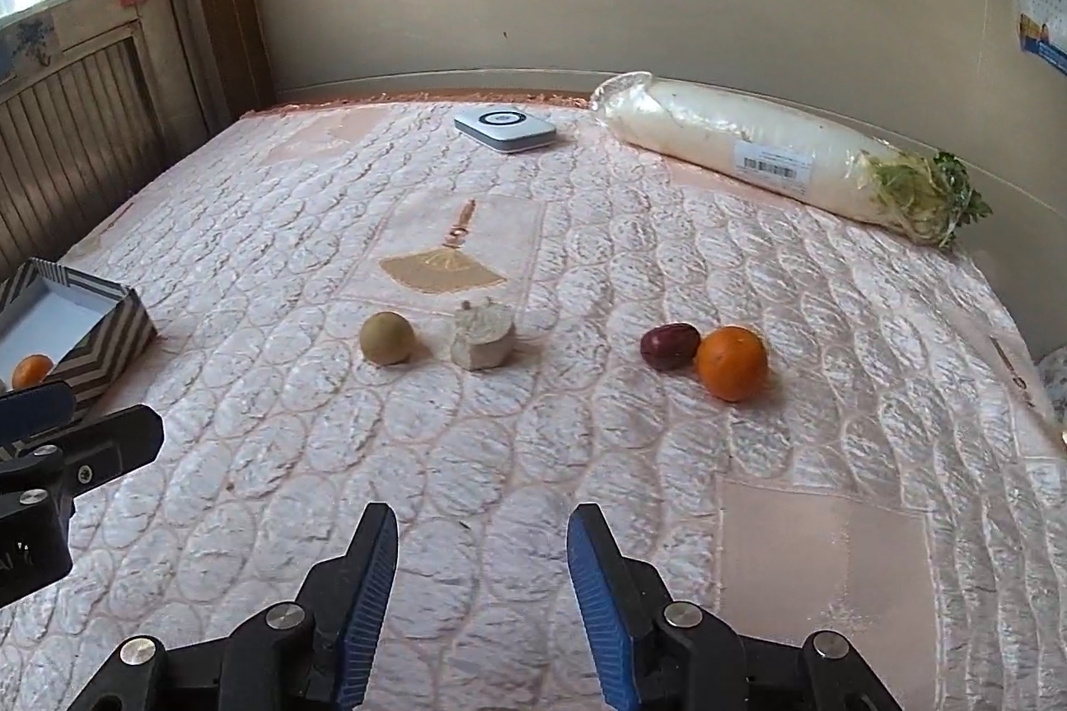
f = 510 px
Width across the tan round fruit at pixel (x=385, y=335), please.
approx. 2.5 cm
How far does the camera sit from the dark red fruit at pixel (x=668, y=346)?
approx. 20.3 cm
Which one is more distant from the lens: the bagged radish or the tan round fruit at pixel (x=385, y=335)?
the bagged radish
